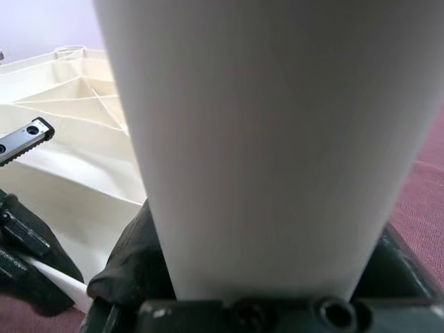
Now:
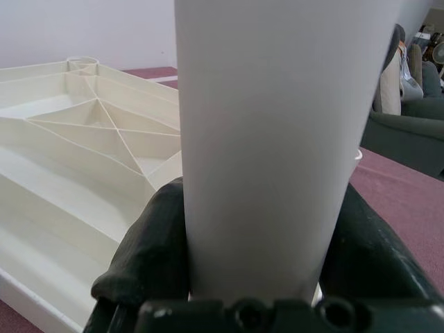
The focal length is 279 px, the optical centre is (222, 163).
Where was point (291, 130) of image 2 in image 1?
out of view
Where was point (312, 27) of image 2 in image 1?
out of view
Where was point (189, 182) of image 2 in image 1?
moved
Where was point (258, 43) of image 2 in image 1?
out of view
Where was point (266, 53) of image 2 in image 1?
out of view
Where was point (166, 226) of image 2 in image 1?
on the gripper
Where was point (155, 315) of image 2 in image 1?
on the gripper
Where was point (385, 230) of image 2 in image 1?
on the gripper
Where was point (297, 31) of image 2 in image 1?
out of view
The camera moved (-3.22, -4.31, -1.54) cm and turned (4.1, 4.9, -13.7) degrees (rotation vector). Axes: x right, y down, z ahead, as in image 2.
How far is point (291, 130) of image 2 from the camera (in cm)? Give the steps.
Same point in image 1: out of view, so can't triangulate
Depth ≈ 5.2 cm
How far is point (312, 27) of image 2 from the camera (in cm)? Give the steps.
Same point in image 1: out of view, so can't triangulate
Depth ≈ 4.8 cm
